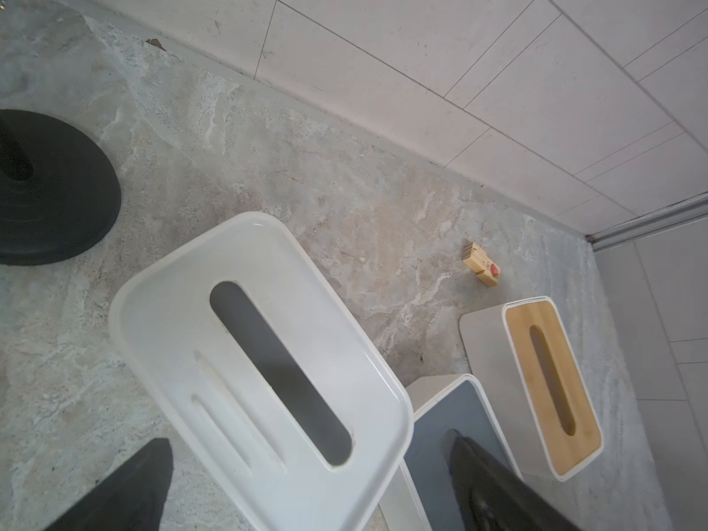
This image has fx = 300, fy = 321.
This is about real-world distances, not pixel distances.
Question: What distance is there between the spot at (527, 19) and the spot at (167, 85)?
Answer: Straight line: 37.6 centimeters.

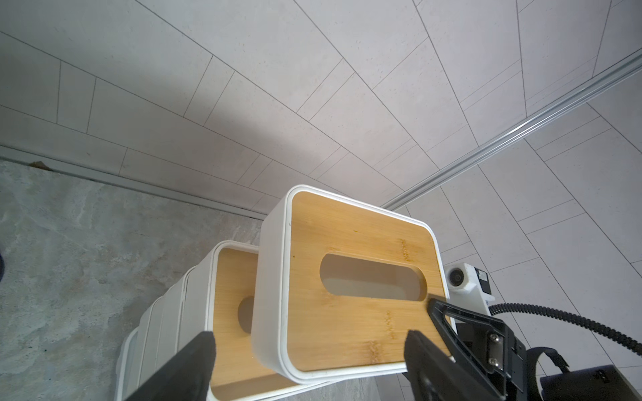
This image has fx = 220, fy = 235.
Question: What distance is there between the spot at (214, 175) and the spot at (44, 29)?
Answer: Straight line: 32.3 centimeters.

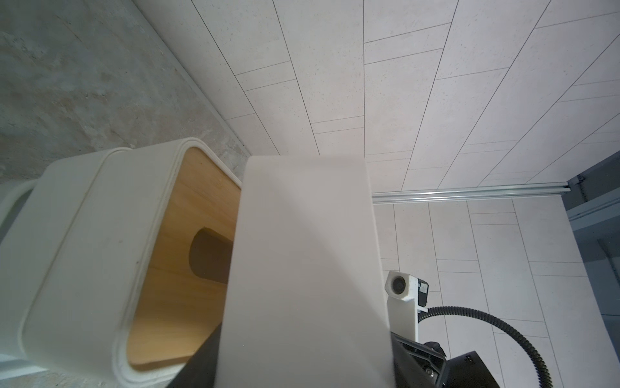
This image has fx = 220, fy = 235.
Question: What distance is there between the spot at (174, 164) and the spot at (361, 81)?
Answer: Straight line: 41.9 centimeters.

